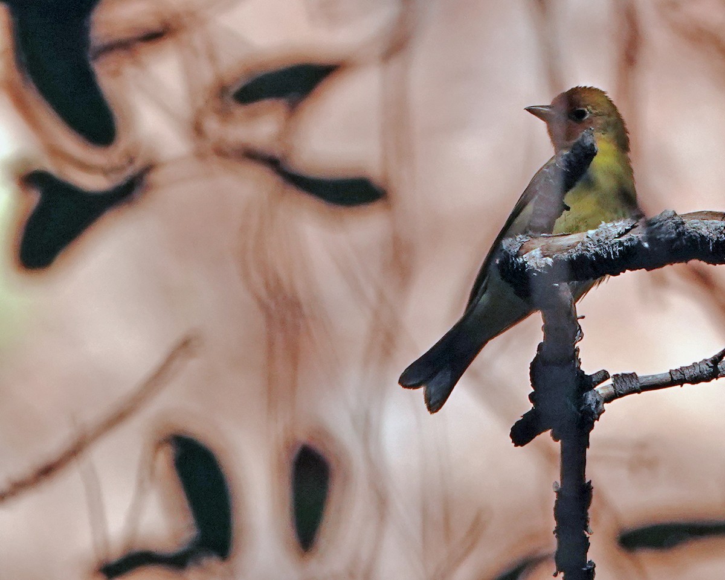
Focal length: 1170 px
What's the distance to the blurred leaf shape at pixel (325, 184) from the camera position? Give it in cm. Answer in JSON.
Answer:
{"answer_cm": 61.3}
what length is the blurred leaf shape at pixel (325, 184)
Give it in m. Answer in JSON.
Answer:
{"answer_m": 0.075}
